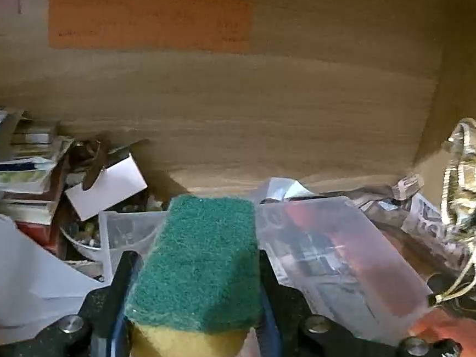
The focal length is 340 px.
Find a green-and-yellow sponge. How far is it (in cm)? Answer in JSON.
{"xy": [194, 297], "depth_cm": 8.9}
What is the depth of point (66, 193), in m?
0.299
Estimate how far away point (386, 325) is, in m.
0.201
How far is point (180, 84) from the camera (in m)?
0.347
